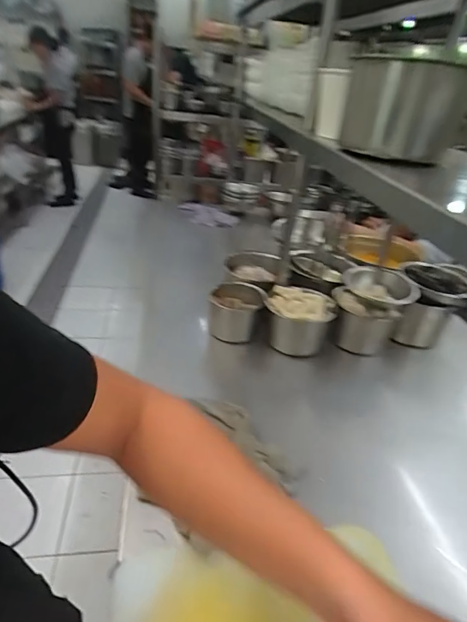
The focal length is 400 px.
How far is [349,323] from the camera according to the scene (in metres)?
0.930

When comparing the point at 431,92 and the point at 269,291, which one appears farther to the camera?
the point at 269,291

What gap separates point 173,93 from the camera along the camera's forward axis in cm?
179.4

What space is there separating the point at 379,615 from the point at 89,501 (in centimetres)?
138.7

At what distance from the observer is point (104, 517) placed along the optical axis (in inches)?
54.52

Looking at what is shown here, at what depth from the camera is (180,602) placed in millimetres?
454

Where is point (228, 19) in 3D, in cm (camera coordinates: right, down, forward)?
(-1.8, -102.6, 141.4)

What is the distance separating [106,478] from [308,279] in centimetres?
105.5

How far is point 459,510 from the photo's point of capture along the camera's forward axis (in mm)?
801

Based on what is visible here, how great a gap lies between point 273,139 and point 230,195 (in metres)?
0.762

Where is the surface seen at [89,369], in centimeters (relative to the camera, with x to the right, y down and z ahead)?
(-11.5, 4.6, 32.1)

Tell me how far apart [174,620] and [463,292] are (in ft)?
2.963

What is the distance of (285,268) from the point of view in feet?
3.478

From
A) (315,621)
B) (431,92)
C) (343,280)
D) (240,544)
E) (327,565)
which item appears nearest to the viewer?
(327,565)

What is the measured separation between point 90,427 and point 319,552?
0.195 metres

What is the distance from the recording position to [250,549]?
0.970 ft

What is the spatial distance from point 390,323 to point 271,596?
0.689 metres

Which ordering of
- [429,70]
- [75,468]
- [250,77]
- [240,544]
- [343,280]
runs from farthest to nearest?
[75,468] > [250,77] > [343,280] > [429,70] > [240,544]

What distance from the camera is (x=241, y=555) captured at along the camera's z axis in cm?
30.2

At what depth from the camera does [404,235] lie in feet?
5.509

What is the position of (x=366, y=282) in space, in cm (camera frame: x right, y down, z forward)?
(32.3, -6.8, 97.2)

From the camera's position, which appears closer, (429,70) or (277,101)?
(429,70)

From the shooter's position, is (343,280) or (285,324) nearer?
(285,324)
